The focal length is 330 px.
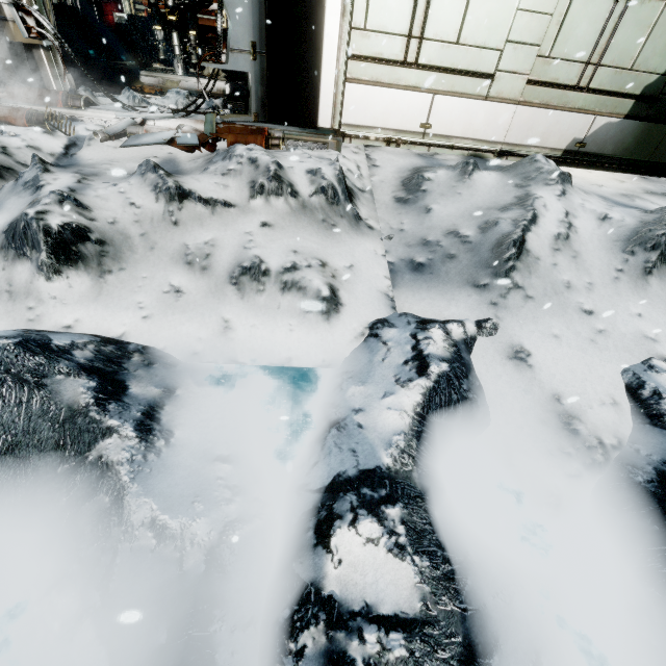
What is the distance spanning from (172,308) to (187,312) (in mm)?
175

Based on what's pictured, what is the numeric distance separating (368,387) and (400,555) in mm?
1462

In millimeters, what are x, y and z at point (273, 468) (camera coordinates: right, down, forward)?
(-500, 1136, 2785)

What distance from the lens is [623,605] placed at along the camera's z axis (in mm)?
2332

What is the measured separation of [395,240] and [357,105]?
12.1 ft

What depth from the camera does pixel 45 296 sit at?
349 centimetres

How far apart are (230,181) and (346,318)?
98.4 inches

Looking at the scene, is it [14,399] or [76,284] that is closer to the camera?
[14,399]

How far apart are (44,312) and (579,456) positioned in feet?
17.6

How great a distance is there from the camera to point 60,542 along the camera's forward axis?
7.31 feet

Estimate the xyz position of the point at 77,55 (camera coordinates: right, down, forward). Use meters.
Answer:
(-9.51, -10.32, 12.39)

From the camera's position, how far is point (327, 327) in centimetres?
376

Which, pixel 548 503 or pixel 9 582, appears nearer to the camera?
pixel 9 582

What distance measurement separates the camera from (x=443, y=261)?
4.63m

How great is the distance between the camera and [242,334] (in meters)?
3.60

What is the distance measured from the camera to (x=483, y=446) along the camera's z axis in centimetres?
310

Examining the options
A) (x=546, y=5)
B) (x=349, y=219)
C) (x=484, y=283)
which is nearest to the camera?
(x=484, y=283)

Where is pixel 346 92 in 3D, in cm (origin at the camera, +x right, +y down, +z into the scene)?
(26, -481, 664)

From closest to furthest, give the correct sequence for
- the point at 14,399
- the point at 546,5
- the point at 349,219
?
1. the point at 14,399
2. the point at 349,219
3. the point at 546,5

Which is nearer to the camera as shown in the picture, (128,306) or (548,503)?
(548,503)

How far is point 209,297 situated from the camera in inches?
148

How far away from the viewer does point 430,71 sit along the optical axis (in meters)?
6.49

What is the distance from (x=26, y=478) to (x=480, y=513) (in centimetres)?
345
